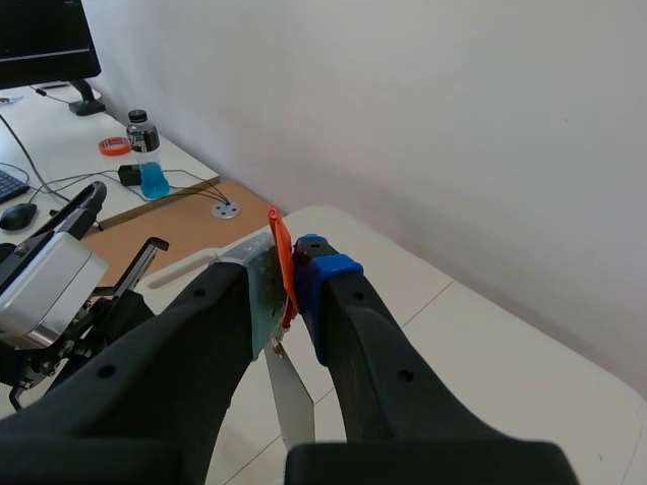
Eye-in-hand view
depth from camera for the orange handle located at (282, 250)
=> 5 inches
depth from camera for the surface at (425, 254)
=> 30 inches
depth from camera for the surface at (330, 81)
=> 29 inches
